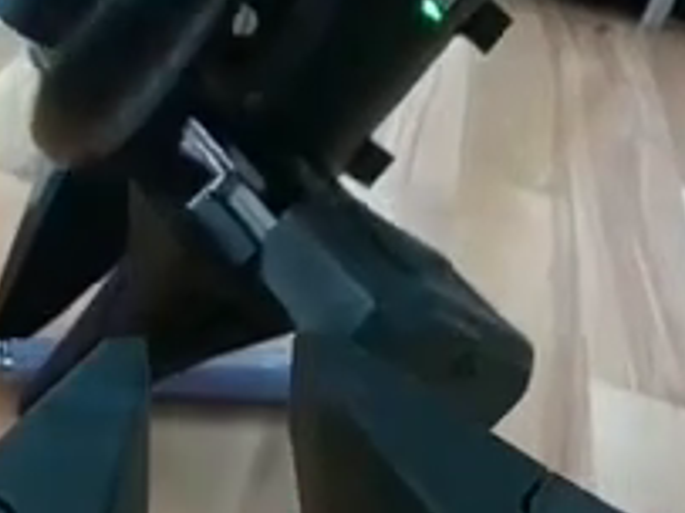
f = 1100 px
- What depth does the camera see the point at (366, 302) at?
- 19.3 cm.
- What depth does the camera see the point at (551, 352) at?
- 35.2 cm.
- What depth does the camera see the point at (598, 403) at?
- 33.8 cm.
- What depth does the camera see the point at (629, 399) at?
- 34.3 cm.
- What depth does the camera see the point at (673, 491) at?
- 31.6 cm.
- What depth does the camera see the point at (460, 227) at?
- 39.8 cm.
